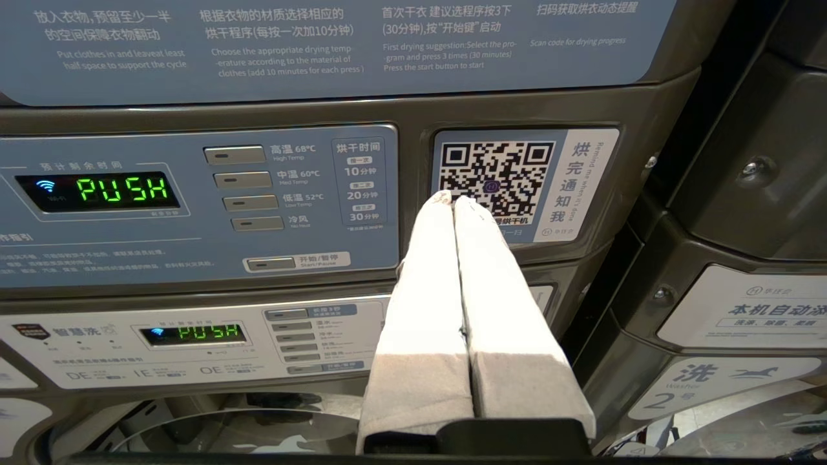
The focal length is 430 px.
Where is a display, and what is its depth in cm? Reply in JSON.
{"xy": [122, 188], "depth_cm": 20.7}
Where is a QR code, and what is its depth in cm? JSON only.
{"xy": [497, 175], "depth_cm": 23.3}
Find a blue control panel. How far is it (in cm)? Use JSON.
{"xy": [194, 199], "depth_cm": 21.6}
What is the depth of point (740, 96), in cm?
26.0
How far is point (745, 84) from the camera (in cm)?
25.5
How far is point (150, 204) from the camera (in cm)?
21.6
